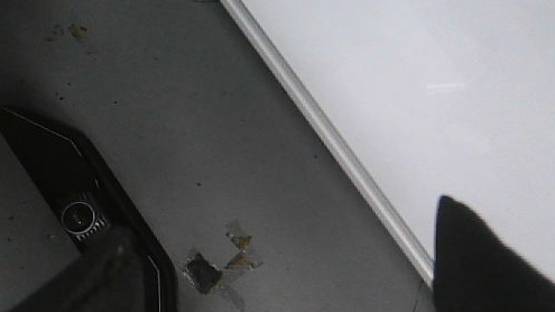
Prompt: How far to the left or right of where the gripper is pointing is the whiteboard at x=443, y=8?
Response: right: 9.2 centimeters

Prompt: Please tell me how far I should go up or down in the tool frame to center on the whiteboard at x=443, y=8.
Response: up: 1.4 centimeters

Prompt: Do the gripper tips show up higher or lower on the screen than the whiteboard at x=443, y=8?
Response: lower

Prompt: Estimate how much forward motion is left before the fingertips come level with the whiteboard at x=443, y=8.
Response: 23.4 centimeters

